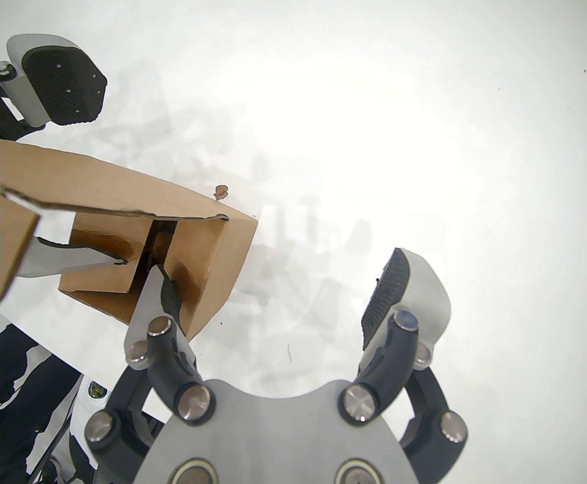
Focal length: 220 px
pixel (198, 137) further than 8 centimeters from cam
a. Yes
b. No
a. Yes
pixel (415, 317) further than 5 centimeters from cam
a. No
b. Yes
b. Yes
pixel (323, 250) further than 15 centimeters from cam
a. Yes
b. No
a. Yes
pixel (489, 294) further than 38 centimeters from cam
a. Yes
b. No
b. No
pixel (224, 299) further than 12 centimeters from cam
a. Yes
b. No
a. Yes
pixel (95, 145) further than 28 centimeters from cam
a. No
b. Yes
a. No
